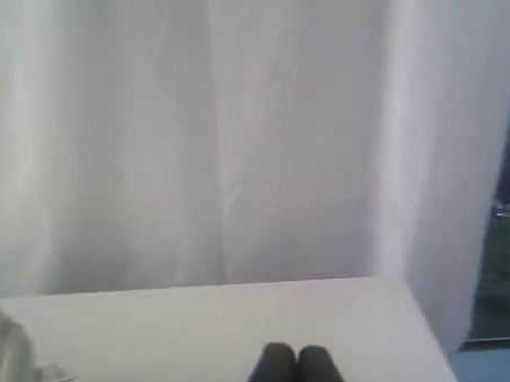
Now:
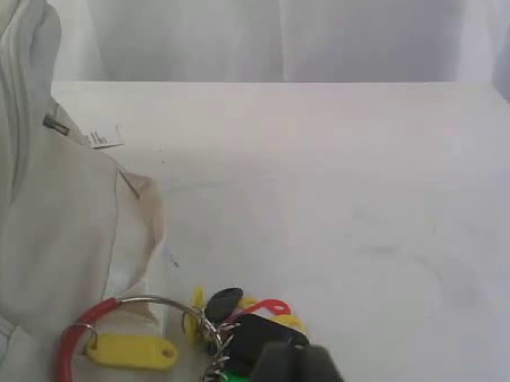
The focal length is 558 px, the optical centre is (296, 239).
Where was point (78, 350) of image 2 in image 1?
out of view
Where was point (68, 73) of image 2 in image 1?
[28, 278]
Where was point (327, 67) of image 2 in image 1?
[265, 263]
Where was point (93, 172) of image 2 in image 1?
out of view
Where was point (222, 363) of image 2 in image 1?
out of view
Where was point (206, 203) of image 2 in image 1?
out of view
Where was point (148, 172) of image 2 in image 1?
out of view
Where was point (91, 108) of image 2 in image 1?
[50, 327]
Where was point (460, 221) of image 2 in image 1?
out of view
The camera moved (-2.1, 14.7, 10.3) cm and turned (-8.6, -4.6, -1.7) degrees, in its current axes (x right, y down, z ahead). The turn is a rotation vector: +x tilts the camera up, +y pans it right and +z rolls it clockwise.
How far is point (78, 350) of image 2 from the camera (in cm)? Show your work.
In image 1: out of view, so can't triangulate
Depth by eye ≈ 30.9 cm
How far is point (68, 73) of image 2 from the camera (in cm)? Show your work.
In image 1: (28, 278)
Lens distortion: small
With the camera's turn undone = (28, 278) rotated by (8.6, 4.6, 1.7) degrees = (81, 187)
Parallax in y = 187 - 73 = 114 px
Pixels from centre = 187 - 239 = -52 px
Depth = (focal length * move down - pixels from centre * move ahead) / parallax = (558 * 14.7 - (-52) * 10.3) / 114 = (8202.6 - (-535.6)) / 114 = 8738.2 / 114 = 76.7 cm
